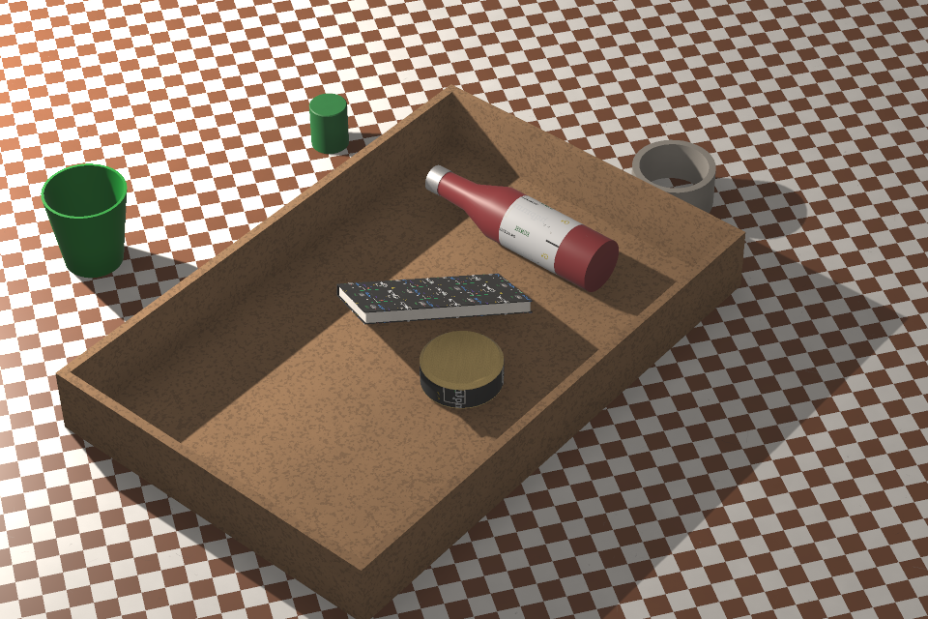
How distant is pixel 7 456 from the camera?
7.601ft

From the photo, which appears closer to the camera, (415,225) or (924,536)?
(924,536)

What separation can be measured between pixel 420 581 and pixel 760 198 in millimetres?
664

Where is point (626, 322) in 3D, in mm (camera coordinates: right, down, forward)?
(170, 14, 2447)

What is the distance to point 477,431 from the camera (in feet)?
7.65

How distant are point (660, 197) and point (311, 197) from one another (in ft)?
1.21

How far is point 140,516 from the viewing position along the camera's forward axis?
225.6 centimetres

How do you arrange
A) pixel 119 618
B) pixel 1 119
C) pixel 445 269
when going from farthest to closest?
pixel 1 119 → pixel 445 269 → pixel 119 618

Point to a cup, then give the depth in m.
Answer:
(88, 217), 2.437 m

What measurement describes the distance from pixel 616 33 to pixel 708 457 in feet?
2.32

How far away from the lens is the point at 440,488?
7.142 feet

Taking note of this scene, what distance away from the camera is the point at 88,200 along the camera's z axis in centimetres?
252.4

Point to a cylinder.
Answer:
(329, 123)

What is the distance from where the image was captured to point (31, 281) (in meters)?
2.51

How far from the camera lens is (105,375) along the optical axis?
2.35 metres

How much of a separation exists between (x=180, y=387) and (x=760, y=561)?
2.010ft

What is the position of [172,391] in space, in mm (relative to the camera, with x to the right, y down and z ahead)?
(-295, 83, 2377)

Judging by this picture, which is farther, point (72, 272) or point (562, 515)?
point (72, 272)

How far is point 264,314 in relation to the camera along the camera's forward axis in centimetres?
246.0
